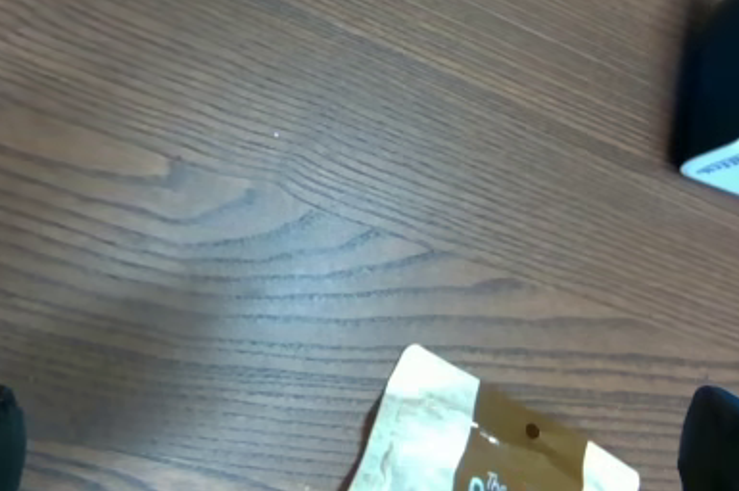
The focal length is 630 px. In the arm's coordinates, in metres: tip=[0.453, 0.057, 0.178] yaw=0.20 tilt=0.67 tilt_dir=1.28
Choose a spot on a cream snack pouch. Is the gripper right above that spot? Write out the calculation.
Cream snack pouch: at (476, 474)
Spot straight below the gripper: (190, 330)
Error right in the image ≈ 0.128 m
Error up in the image ≈ -0.067 m
Image right, in the arm's axes = (cos(yaw), sin(yaw)) = (cos(0.20), sin(0.20)) = (0.980, 0.199)
Image up, in the arm's axes = (-sin(yaw), cos(yaw)) = (-0.199, 0.980)
Move = error right × image right + error up × image up = 0.128 × (0.980, 0.199) + (-0.067) × (-0.199, 0.980) = (0.139, -0.040) m
Target = tip + move = (0.453, 0.057) + (0.139, -0.040) = (0.592, 0.017) m
Distance to move = √(0.139² + (-0.040)²) = 0.145 m
Lined up (within 0.02 m)? 0.145 ≥ 0.02, so no
